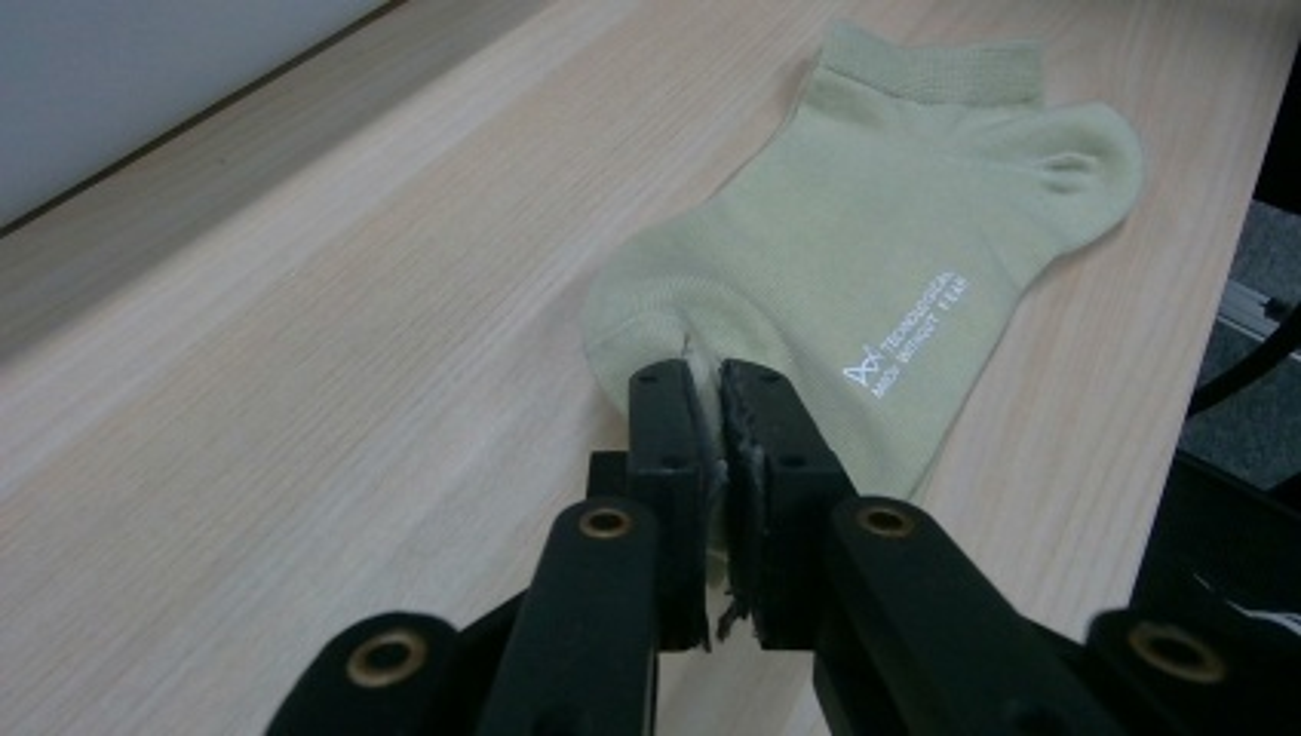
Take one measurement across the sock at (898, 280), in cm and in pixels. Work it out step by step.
True span ≈ 7.8 cm
Edges: (747, 165), (989, 349)
Apparent span = √((989 - 747)² + (349 - 165)²) = 304 px
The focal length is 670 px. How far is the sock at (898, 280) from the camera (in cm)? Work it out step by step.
Distance = focal length · true span / apparent span = 670 · 7.8 / 304 = 17.2 cm
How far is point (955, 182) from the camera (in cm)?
18.5
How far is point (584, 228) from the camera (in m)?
0.171
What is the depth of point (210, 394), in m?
0.139
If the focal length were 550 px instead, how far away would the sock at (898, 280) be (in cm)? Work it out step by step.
Distance = focal length · true span / apparent span = 550 · 7.8 / 304 = 14.1 cm
